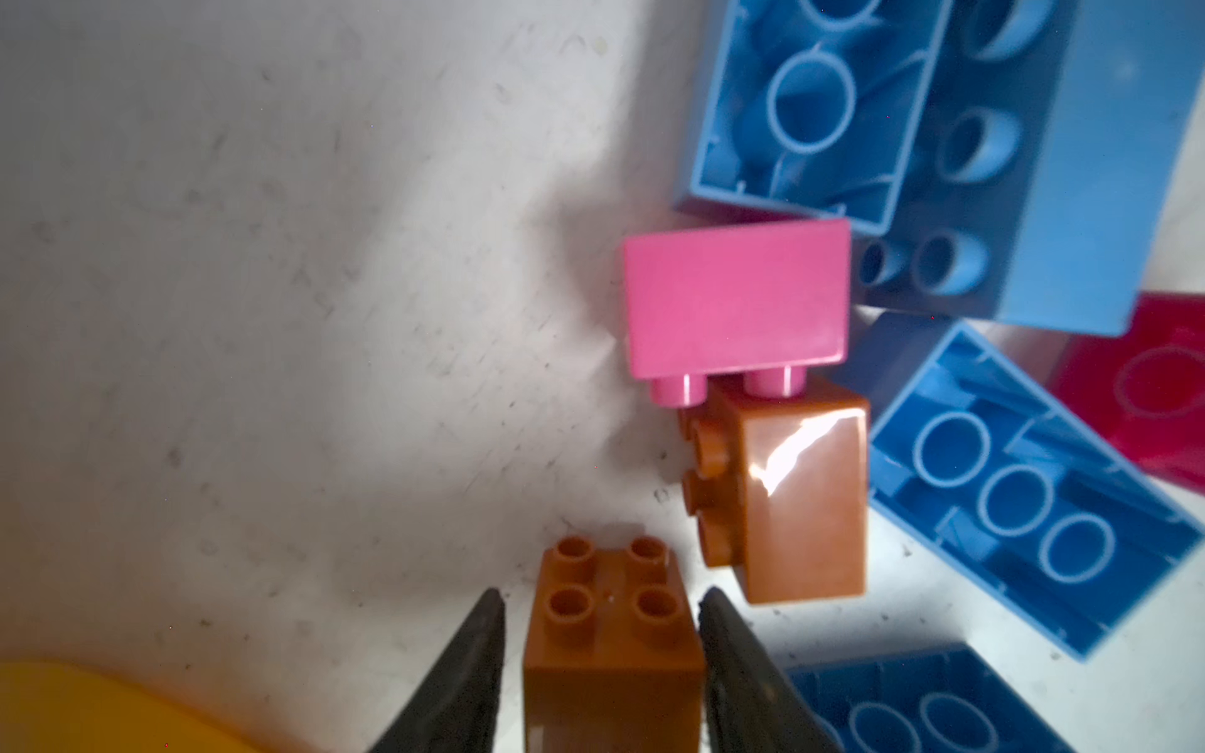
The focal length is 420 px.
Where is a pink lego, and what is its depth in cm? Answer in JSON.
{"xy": [738, 296], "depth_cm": 6.0}
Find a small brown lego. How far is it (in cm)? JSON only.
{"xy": [612, 657], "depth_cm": 7.4}
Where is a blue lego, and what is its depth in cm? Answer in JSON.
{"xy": [998, 477], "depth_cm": 7.6}
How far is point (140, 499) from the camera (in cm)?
9.9
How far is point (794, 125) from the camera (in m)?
0.072
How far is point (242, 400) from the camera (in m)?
0.095
